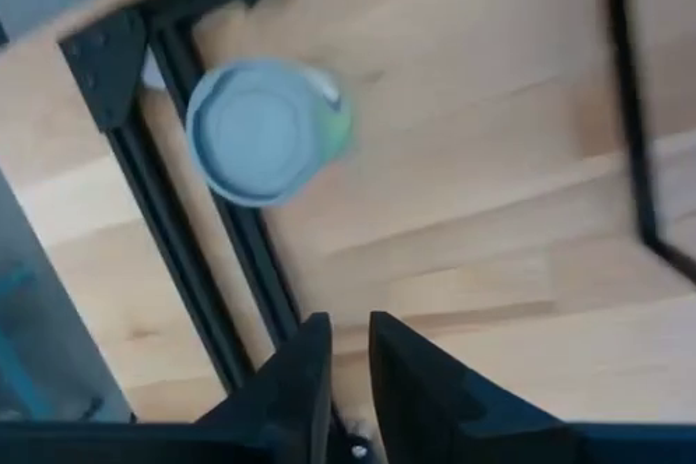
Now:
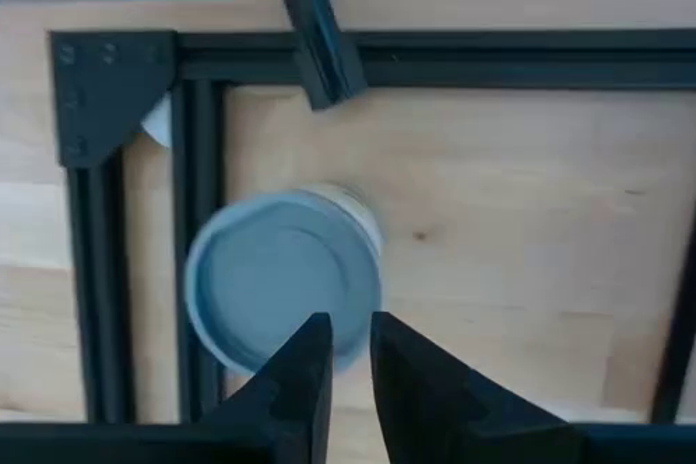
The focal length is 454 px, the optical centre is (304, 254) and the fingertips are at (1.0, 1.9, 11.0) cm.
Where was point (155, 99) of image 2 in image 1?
[143, 55]
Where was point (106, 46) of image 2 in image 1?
[97, 33]
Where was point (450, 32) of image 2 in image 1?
out of view
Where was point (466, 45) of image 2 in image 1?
out of view
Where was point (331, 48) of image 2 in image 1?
out of view
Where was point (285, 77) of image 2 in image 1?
out of view
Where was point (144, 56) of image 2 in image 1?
[123, 26]
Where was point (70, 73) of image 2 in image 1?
[81, 62]
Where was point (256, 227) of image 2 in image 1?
[222, 98]
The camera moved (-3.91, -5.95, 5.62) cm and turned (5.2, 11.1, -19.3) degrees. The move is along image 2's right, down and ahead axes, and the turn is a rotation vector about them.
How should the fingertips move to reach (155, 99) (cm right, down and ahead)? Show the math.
In image 1: (143, 55)
Lens distortion: small
With the camera's turn undone = (143, 55) rotated by (-5.2, -11.1, 19.3) degrees = (120, 31)
Shift in y = 31 - 99 = -68 px
Pixels from centre = 31 - 254 = -223 px
Depth = (focal length * move down - pixels from centre * move ahead) / shift = (454 * (-5.95) - (-223) * 5.62) / (-68) = (-2701.3 - (-1253.26)) / (-68) = -1448.04 / (-68) = 21.3 cm
Right of the camera = (x - centre x) * depth / focal length = (155 - 304) * 21.3 / 454 = -7.0 cm
Down from the camera = (y - centre y) * depth / focal length = (99 - 254) * 21.3 / 454 = -7.3 cm
From the fingertips = (right, down, depth) - fingertips = (-7.0, -7.3, 21.3) - (1.0, 1.9, 11.0) = (-8.0, -9.2, 10.3) cm
Would the fingertips close on that exact spot? no
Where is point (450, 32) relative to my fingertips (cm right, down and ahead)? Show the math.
In image 1: out of view, so can't triangulate
Depth by eye: about 18.6 cm
Right of the camera: about 6.1 cm
Down from the camera: about -9.2 cm
From the fingertips = (right, down, depth) - fingertips = (6.1, -9.2, 18.6) - (1.0, 1.9, 11.0) = (5.1, -11.1, 7.6) cm
Would the fingertips close on that exact spot? no
